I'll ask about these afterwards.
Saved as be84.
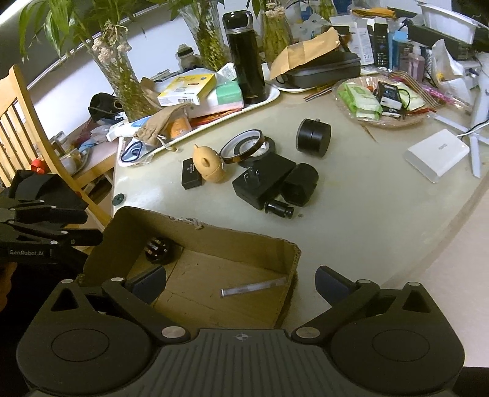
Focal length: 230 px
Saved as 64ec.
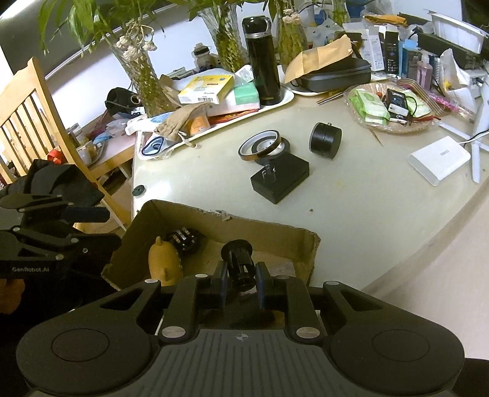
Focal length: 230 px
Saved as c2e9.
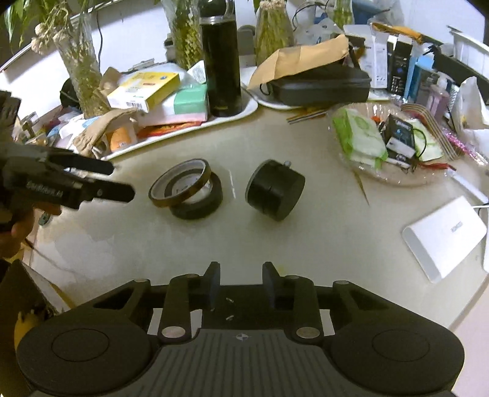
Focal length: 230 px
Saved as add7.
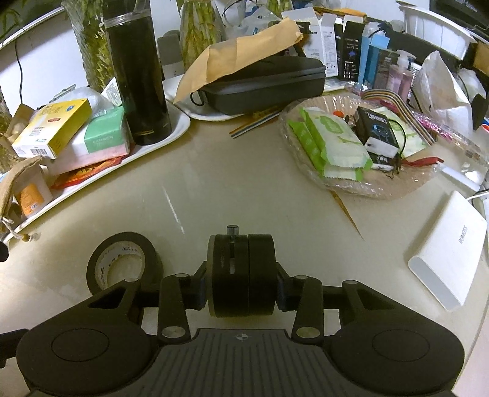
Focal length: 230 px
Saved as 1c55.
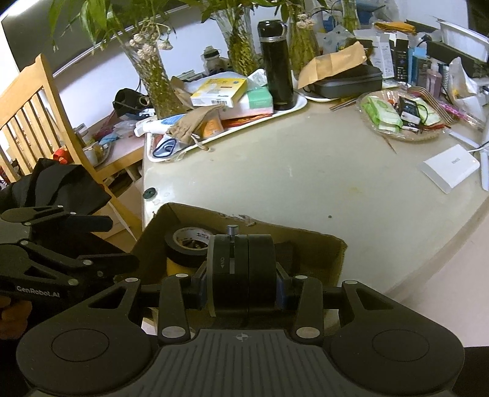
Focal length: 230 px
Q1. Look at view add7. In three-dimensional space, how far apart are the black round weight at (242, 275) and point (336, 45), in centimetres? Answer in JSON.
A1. {"answer_cm": 55.5}

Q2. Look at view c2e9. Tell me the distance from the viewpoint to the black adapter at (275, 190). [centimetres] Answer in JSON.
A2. {"answer_cm": 22.1}

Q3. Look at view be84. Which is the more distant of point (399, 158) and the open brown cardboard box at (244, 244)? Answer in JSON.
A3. {"answer": "point (399, 158)"}

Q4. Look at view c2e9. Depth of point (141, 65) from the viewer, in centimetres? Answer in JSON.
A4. {"answer_cm": 71.2}

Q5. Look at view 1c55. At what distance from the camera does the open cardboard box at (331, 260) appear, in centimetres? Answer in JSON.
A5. {"answer_cm": 23.2}

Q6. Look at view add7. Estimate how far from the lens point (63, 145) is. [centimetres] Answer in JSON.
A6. {"answer_cm": 22.3}

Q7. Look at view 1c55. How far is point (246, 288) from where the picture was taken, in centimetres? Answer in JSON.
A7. {"answer_cm": 10.6}

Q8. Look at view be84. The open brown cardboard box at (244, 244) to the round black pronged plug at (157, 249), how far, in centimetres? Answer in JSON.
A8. {"answer_cm": 12.8}

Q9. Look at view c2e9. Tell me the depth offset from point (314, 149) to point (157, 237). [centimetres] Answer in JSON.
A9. {"answer_cm": -8.0}

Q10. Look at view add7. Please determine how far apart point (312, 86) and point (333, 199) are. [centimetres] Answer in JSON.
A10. {"answer_cm": 20.9}

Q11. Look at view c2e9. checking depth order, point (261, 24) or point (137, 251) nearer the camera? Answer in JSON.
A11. {"answer": "point (137, 251)"}

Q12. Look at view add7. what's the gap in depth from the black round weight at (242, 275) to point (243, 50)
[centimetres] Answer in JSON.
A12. {"answer_cm": 16.0}

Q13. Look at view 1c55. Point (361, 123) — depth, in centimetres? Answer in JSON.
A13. {"answer_cm": 45.3}

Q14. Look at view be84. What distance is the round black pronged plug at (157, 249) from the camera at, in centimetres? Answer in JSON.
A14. {"answer_cm": 28.3}

